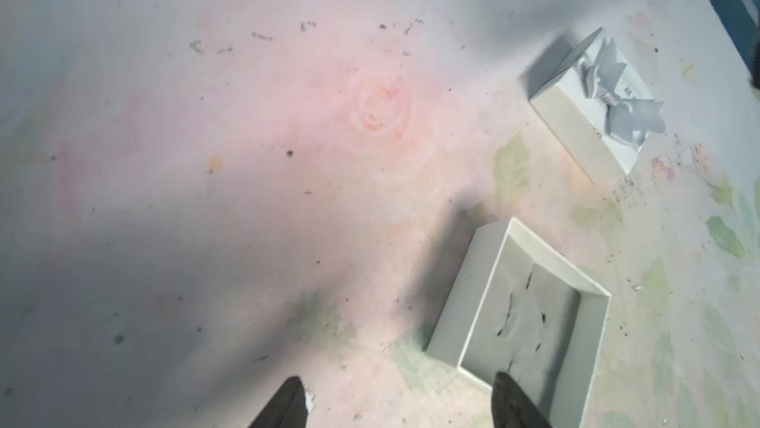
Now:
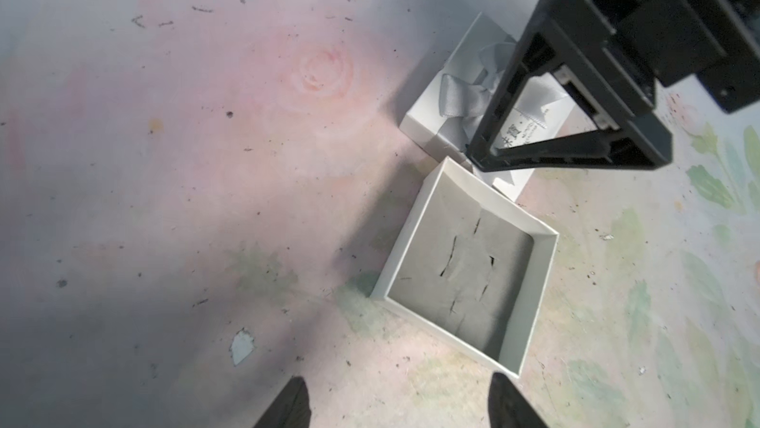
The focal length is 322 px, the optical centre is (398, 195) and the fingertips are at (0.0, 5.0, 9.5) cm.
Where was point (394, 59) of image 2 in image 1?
[449, 98]
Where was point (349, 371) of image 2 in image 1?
out of view
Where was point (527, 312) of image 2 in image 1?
[580, 374]
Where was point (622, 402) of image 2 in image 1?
out of view
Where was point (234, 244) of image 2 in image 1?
[294, 296]
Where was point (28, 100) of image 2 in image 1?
[81, 132]
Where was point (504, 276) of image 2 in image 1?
[555, 334]
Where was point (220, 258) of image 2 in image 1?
[281, 310]
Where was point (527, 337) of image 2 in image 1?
[583, 403]
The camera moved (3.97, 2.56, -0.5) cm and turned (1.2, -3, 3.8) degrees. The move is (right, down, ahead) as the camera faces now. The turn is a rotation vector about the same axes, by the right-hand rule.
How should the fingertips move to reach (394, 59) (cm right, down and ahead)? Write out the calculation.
In image 1: (449, 98)
Lens distortion: small
Without the rotation = (449, 98) rotated by (-1.2, 3, -3.8) degrees = (460, 101)
Shift in x = 460 - 394 = 66 px
Pixels from centre = 460 - 398 = 62 px
Depth = (focal length * move right - pixels from centre * move ahead) / shift = (322 * 3.97 - 62 * (-0.5)) / 66 = (1278.34 - (-31)) / 66 = 1309.34 / 66 = 19.8 cm
Right of the camera: about -0.2 cm
Down from the camera: about -7.9 cm
From the fingertips = (right, down, depth) - fingertips = (-0.2, -7.9, 19.8) - (0.0, 5.0, 9.5) = (-0.2, -12.9, 10.3) cm
Between the fingers? no
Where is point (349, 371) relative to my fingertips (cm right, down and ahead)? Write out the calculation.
In image 1: out of view, so can't triangulate
Depth by eye: about 14.9 cm
Right of the camera: about -2.2 cm
Down from the camera: about 7.5 cm
From the fingertips = (right, down, depth) - fingertips = (-2.2, 7.5, 14.9) - (0.0, 5.0, 9.5) = (-2.2, 2.5, 5.4) cm
Between the fingers? no
